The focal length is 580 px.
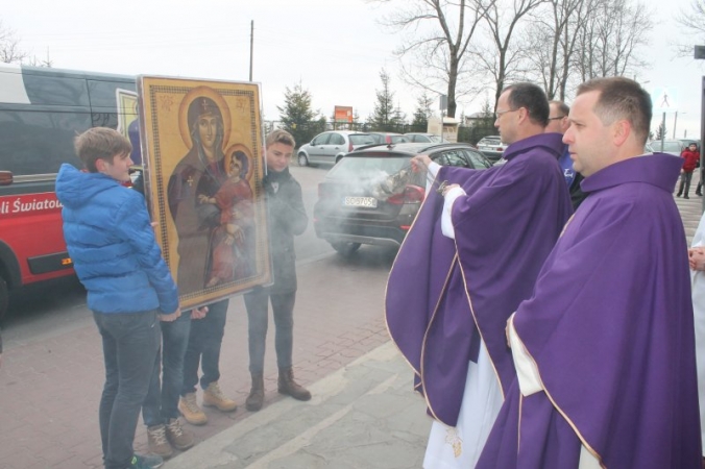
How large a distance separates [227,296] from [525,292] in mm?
1739

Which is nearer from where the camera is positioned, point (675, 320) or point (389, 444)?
point (675, 320)

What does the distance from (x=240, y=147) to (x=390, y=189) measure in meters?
4.27

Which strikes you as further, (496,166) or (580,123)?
(496,166)

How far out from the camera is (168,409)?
3404 millimetres

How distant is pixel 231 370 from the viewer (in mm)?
4617

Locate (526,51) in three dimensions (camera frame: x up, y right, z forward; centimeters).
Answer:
(1019, 967, 3212)

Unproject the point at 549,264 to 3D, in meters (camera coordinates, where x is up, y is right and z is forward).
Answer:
(-0.10, 0.67, 1.97)

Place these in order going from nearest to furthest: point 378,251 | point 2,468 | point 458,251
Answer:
point 458,251, point 2,468, point 378,251

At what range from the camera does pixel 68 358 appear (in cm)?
487

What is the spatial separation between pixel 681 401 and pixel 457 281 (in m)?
1.09

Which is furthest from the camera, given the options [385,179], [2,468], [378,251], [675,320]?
[378,251]

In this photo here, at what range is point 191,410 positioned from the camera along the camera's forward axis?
12.2 ft

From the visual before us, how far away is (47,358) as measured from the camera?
487cm

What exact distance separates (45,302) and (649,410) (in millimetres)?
6422

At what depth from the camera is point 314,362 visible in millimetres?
4820

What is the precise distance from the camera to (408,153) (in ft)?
25.1

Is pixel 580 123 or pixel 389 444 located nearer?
pixel 580 123

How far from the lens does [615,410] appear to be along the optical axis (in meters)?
1.76

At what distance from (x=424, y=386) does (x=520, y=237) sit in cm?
90

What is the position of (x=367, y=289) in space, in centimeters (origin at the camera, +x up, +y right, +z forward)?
(-69, 19, 726)

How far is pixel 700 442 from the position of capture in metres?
2.01

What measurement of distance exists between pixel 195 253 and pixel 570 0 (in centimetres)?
3300
